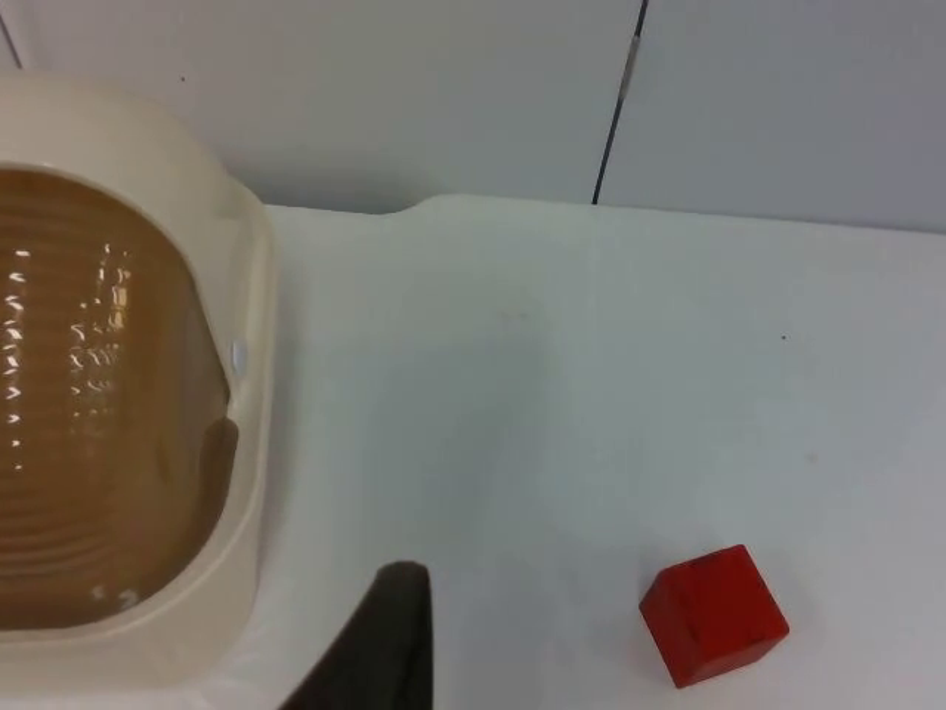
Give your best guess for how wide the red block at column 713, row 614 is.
6.7 cm
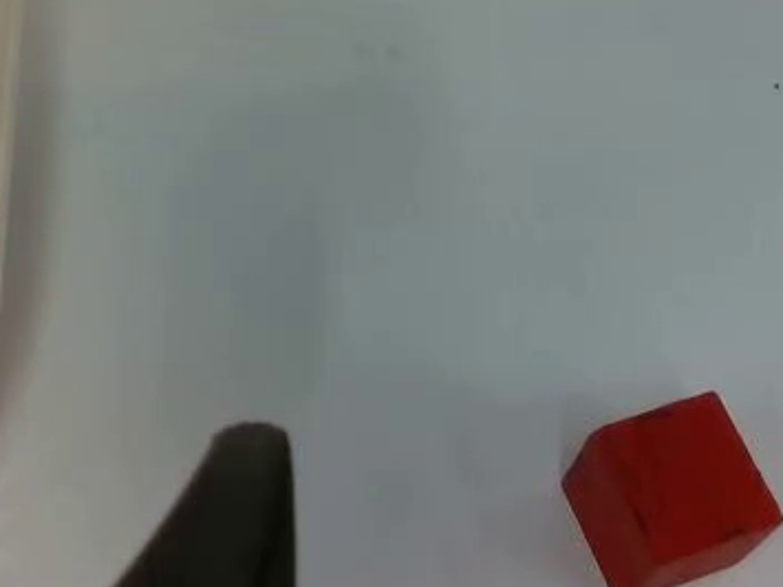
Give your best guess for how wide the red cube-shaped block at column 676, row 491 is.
6.9 cm
